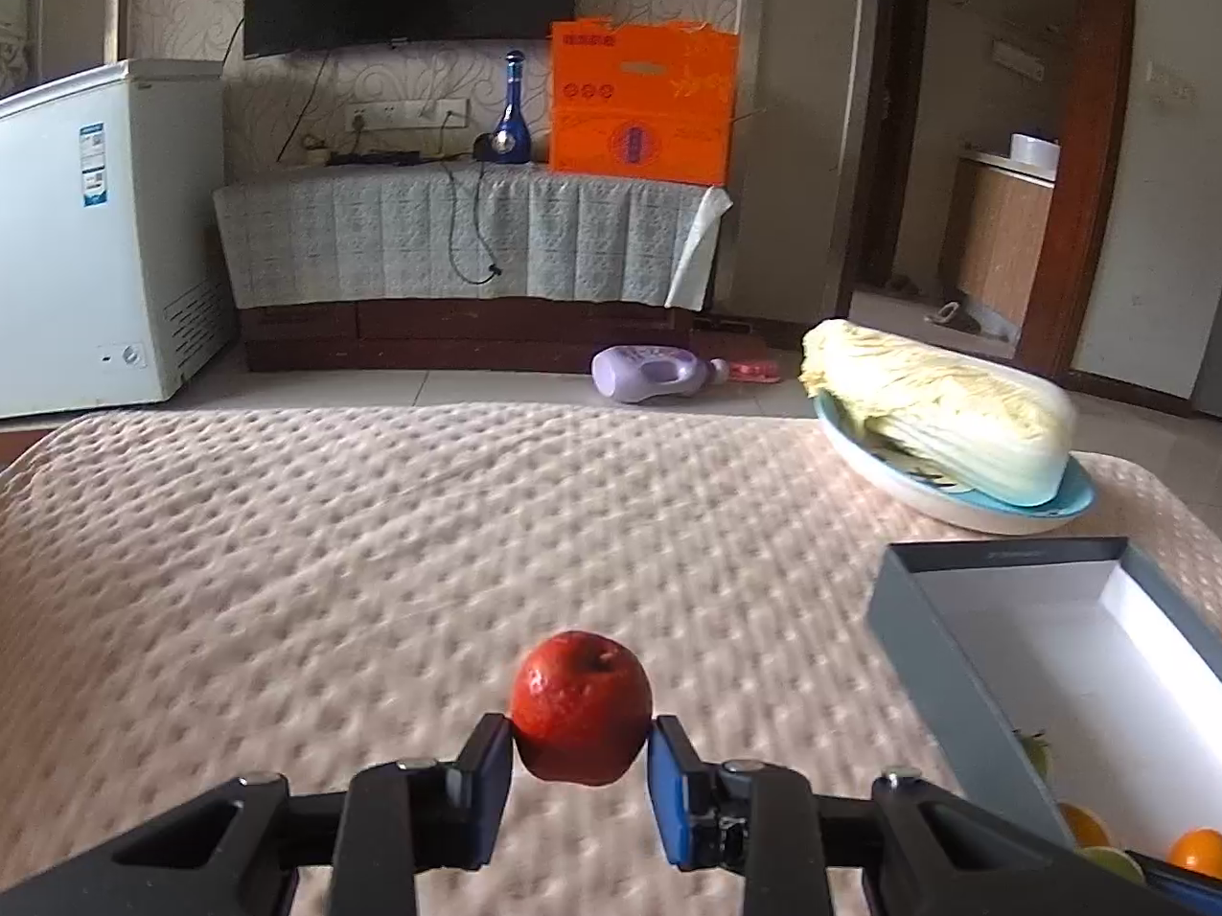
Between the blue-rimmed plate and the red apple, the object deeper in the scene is the blue-rimmed plate.
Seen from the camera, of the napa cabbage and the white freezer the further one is the white freezer.
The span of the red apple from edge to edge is 2.9 cm.
